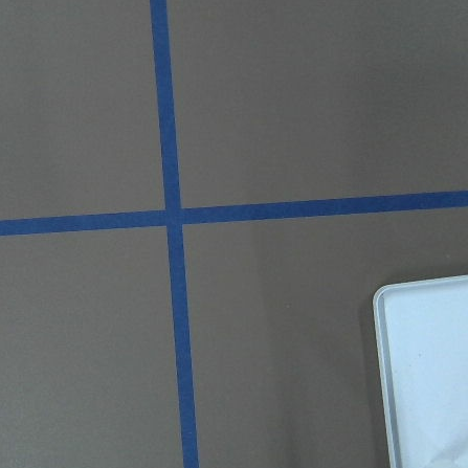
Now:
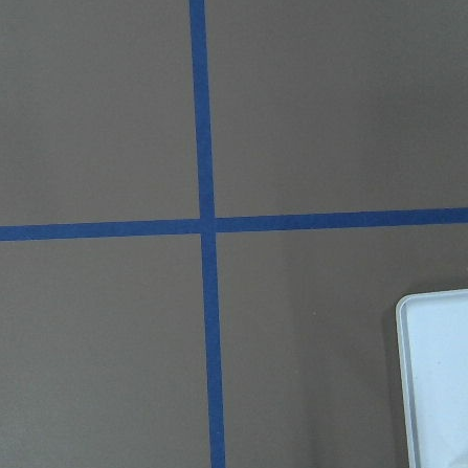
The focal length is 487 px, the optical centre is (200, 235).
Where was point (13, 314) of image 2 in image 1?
out of view
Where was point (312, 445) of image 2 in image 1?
[289, 443]
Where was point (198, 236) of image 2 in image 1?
[164, 228]
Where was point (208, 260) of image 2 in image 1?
[176, 253]
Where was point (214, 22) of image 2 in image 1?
[174, 0]
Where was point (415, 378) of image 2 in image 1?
[394, 372]
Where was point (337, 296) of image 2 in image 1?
[312, 288]
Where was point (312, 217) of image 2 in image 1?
[283, 205]
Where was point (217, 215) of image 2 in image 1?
[183, 205]
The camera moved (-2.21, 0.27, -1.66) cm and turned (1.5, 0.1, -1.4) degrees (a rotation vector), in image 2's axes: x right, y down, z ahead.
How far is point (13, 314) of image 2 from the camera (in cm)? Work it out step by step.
Match in image 1: out of view, so can't triangulate
Depth by eye ≈ 33.5 cm
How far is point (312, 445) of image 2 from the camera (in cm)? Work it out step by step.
Match in image 1: (289, 443)
Lens distortion: small
With the camera's turn undone = (289, 443) rotated by (-1.5, -0.1, 1.4) degrees = (284, 460)
Shift in x = 284 − 312 = -28 px
Pixels from centre = 284 − 200 = 84 px
Depth = (focal length × move right − pixels from centre × move ahead) / shift = (487 × (-2.21) − 84 × (-1.66)) / (-28) = (-1076.27 − (-139.44)) / (-28) = -936.83 / (-28) = 33.5 cm
